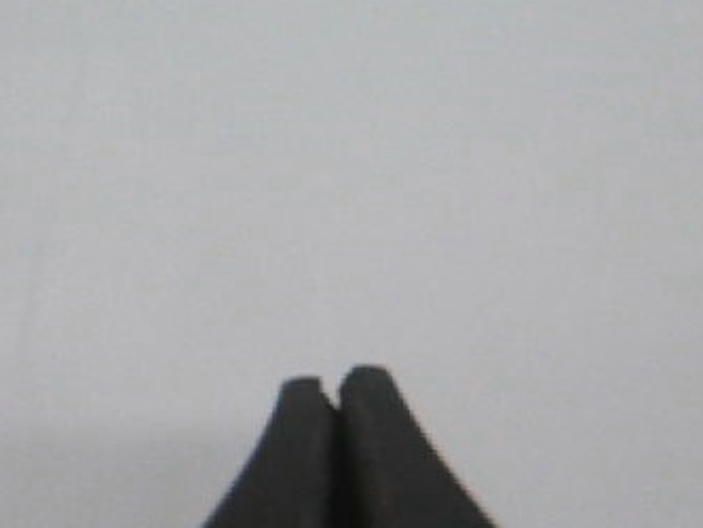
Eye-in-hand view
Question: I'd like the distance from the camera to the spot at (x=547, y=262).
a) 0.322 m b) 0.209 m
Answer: a) 0.322 m

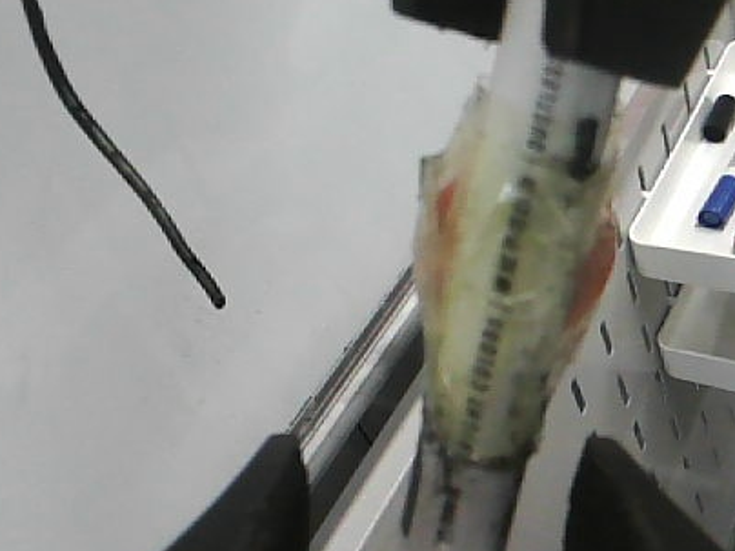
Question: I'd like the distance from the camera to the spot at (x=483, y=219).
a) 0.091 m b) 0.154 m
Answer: a) 0.091 m

